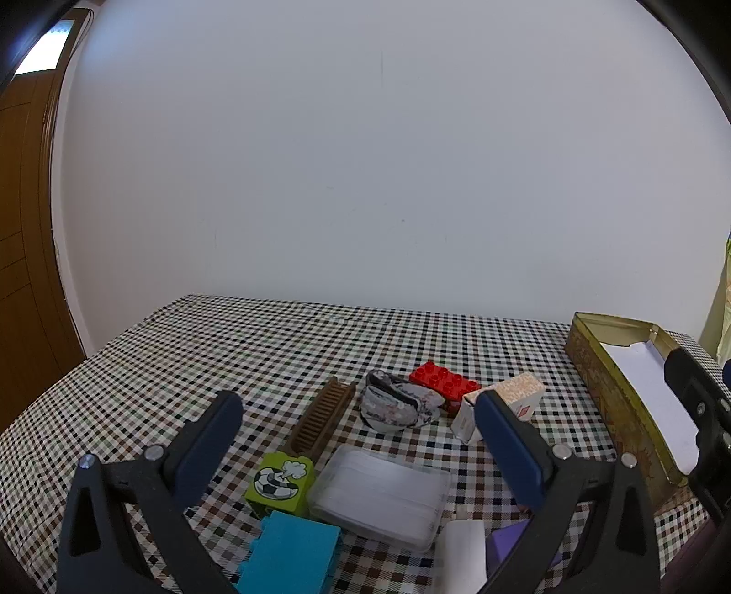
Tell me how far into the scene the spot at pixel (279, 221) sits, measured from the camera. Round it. Approximately 43 cm
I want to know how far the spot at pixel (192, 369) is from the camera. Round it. Approximately 28 cm
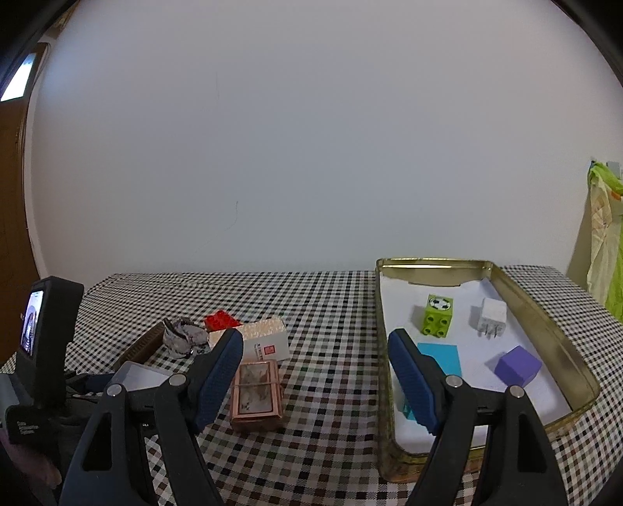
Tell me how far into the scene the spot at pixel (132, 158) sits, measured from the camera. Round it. Approximately 49 cm
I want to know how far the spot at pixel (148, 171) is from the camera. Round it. Approximately 50 cm
